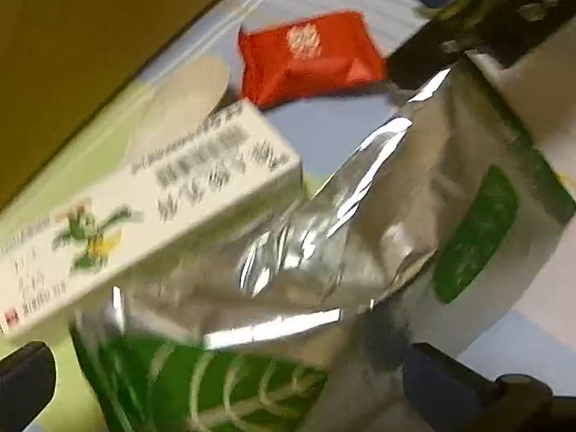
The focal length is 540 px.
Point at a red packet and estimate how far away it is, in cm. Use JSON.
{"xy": [328, 54], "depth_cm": 22.8}
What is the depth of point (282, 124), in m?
0.236
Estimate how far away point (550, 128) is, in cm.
22.0
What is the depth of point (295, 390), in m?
0.127
